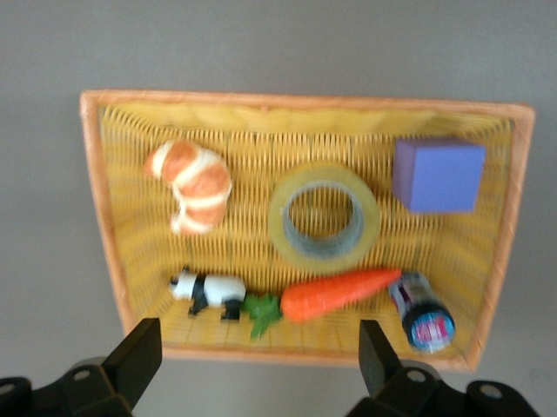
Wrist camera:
Which one is the better candidate to be covered up by placing the other over it, the tape or the basket at 264,135?
the tape
Claim one says the basket at 264,135 is the smaller object; claim two says the tape is the smaller object. Which is right, claim one or claim two?
claim two
From the camera, which is not to the right of the other, the panda toy or the carrot?
the panda toy
If this shot were printed on clear film and looked at from the front, would the panda toy appear on the left or right of the carrot?
left
